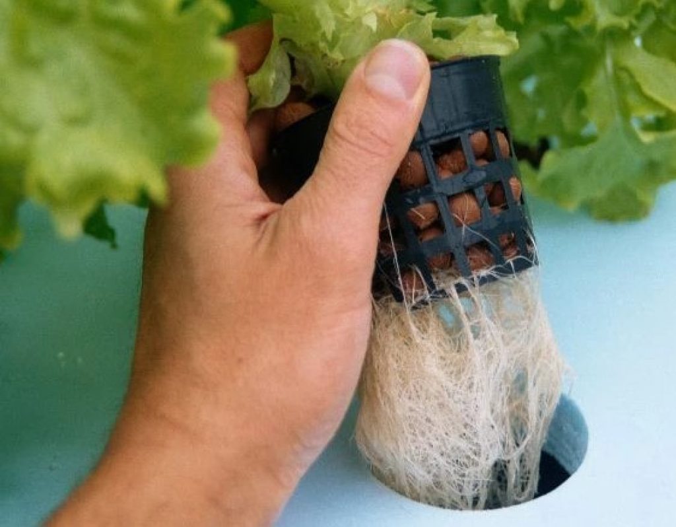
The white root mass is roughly 2.3 in across.
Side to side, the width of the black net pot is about 2.9 in.
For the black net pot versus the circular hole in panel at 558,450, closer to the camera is the black net pot.
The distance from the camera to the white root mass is 17.3 in.
